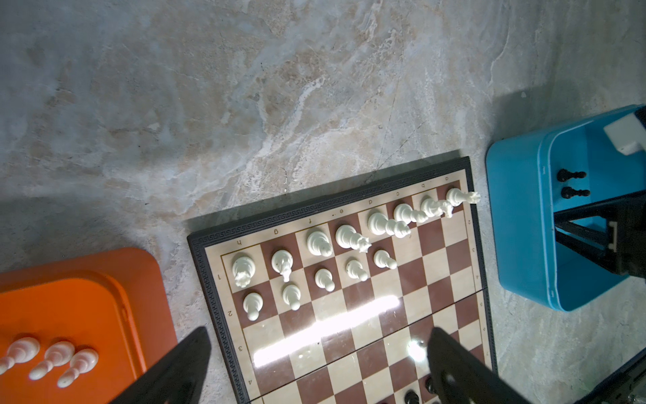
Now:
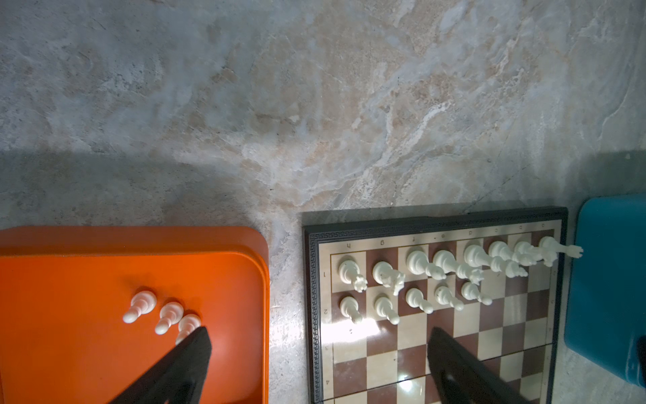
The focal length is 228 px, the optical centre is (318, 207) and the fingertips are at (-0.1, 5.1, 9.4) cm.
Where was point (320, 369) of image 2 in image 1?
[238, 371]
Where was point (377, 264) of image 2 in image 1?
[274, 254]
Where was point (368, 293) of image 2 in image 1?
[273, 285]
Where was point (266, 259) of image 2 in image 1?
[146, 276]
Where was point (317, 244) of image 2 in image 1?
[203, 248]
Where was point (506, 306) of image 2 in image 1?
[426, 265]
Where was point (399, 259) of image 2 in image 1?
[299, 244]
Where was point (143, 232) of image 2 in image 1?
[5, 278]
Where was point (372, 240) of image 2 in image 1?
[264, 232]
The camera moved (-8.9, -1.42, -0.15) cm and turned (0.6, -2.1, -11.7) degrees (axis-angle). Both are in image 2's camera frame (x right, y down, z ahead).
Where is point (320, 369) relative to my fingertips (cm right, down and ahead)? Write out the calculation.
In image 1: (238, 371)
Lens distortion: small
Without the rotation = (238, 371) rotated by (-0.6, 2.1, 11.7) degrees = (215, 353)
Disparity in x = 215 - 320 = -105 px
Pixels from centre = 215 - 318 = -103 px
Depth = (focal length · move right - pixels from centre · move ahead) / disparity = (228 · (-8.9) - (-103) · (-0.15)) / (-105) = (-2029.2 - 15.45) / (-105) = -2044.65 / (-105) = 19.5 cm
Right of the camera ≈ 0.1 cm
Down from the camera ≈ 13.0 cm
Offset = (right, down, depth) - fingertips = (0.1, 13.0, 19.5) - (-0.1, 5.1, 9.4) = (0.2, 7.9, 10.1) cm
Would the fingertips close on that exact spot? no
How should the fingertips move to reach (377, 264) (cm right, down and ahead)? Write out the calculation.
In image 1: (274, 254)
Lens distortion: small
Without the rotation = (274, 254) rotated by (-0.6, 2.1, 11.7) degrees = (274, 247)
Disparity in x = 274 - 377 = -103 px
Pixels from centre = 274 - 318 = -44 px
Depth = (focal length · move right - pixels from centre · move ahead) / disparity = (228 · (-8.9) - (-44) · (-0.15)) / (-103) = (-2029.2 - 6.6) / (-103) = -2035.8 / (-103) = 19.8 cm
Right of the camera ≈ 5.1 cm
Down from the camera ≈ 4.7 cm
Offset = (right, down, depth) - fingertips = (5.1, 4.7, 19.8) - (-0.1, 5.1, 9.4) = (5.2, -0.4, 10.4) cm
Would the fingertips close on that exact spot? no
